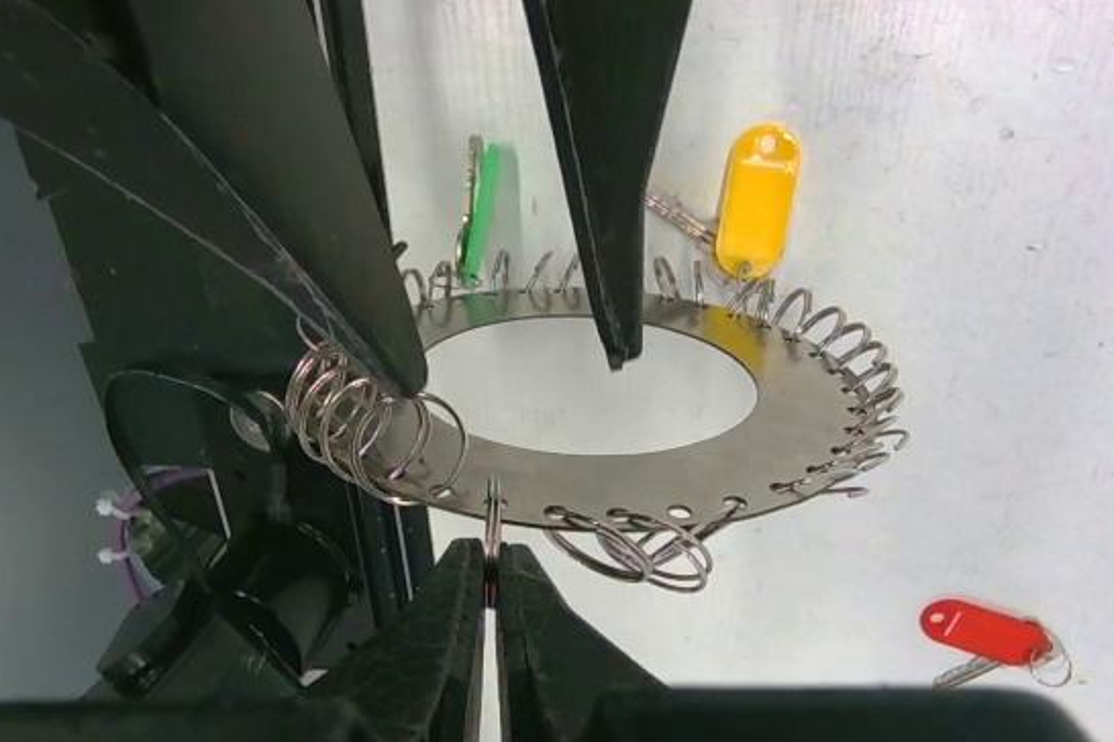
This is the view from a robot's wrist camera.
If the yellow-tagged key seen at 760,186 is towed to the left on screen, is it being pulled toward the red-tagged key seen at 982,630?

no

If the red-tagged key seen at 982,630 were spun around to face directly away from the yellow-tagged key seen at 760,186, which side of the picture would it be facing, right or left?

right

